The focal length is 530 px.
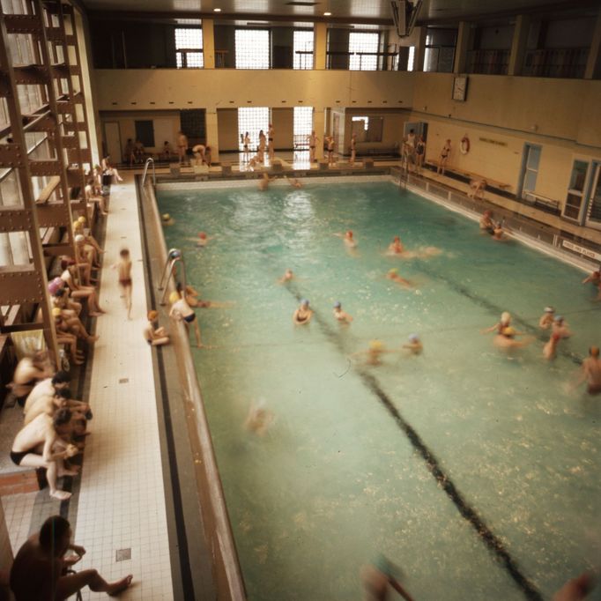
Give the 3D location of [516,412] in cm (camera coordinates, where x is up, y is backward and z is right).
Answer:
(-143, -678, 276)

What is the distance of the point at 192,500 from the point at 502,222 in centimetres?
1183

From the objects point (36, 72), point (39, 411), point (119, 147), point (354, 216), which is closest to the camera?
point (39, 411)

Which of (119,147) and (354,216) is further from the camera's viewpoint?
(119,147)

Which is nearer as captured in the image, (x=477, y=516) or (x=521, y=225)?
(x=477, y=516)

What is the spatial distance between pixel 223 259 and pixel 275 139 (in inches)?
521

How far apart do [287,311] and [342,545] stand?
16.8 feet

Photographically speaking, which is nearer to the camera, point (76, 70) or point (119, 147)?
point (76, 70)

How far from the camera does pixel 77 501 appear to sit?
4.29 m

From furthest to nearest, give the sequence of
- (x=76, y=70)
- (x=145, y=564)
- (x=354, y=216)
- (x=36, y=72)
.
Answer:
(x=354, y=216) > (x=76, y=70) > (x=36, y=72) > (x=145, y=564)

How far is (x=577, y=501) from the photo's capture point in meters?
5.40

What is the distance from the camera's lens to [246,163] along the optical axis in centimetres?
2030

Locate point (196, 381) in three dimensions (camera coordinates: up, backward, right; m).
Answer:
(-0.86, -5.66, -1.11)

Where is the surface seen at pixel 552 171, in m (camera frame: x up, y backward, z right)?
(3.62, -14.91, 7.07)

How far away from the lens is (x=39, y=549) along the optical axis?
9.66 ft

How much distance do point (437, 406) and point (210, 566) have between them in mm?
3991

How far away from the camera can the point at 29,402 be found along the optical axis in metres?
4.70

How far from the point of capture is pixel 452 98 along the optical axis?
63.1ft

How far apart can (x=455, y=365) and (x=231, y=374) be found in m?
3.28

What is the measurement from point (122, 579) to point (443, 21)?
22.0 meters

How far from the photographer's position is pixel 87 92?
16.4 m

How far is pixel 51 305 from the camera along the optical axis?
5.86 metres

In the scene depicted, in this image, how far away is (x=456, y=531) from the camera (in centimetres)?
505
